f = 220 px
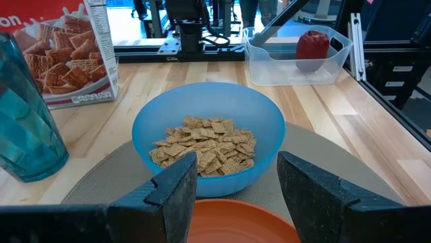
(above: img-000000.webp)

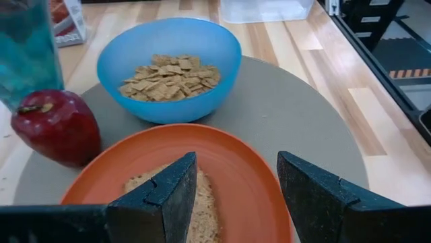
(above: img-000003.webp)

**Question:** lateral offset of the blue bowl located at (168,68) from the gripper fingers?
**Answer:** left 8 centimetres

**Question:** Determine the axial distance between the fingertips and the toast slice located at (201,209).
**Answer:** 6 centimetres

